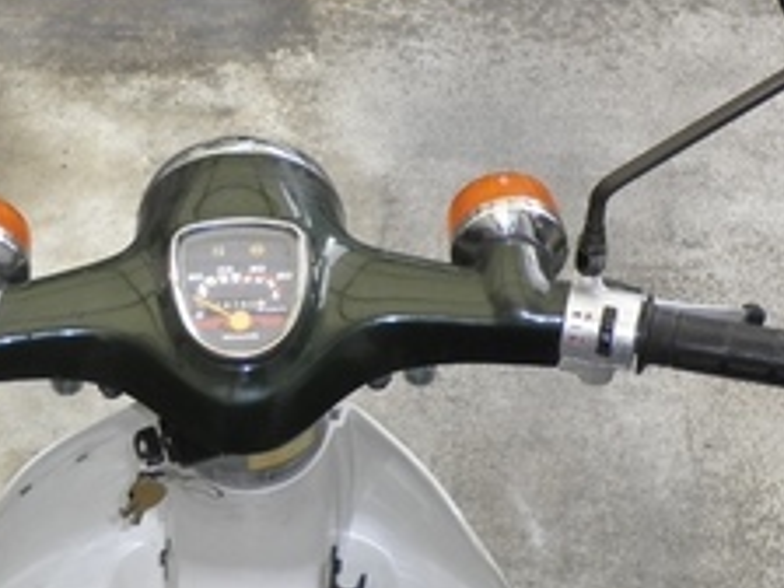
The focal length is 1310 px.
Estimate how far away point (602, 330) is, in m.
0.719
